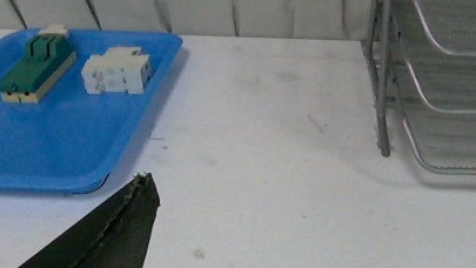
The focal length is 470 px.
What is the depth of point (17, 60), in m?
0.69
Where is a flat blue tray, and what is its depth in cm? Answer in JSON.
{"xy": [34, 127], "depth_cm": 54.5}
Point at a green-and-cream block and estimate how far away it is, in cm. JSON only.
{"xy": [37, 65], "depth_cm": 62.0}
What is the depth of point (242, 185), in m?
0.47
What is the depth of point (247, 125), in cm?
55.5
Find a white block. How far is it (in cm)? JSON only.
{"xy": [116, 71], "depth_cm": 60.4}
